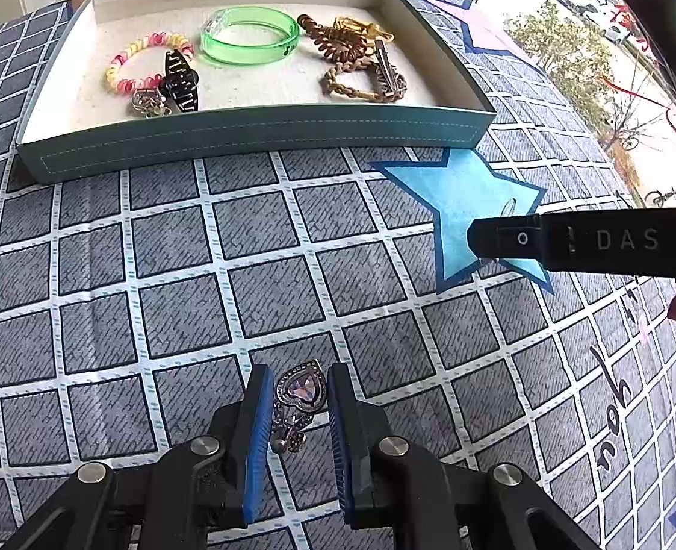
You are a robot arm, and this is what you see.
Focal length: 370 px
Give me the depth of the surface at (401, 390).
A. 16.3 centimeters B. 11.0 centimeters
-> A
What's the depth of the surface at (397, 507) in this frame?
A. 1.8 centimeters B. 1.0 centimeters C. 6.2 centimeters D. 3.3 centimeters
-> C
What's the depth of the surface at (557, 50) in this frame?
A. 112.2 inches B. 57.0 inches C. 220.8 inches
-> A
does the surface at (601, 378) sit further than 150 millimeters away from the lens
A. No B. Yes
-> B
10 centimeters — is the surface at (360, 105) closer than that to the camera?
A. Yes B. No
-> B
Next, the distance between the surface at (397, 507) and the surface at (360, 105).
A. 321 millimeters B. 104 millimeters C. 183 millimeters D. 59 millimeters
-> C
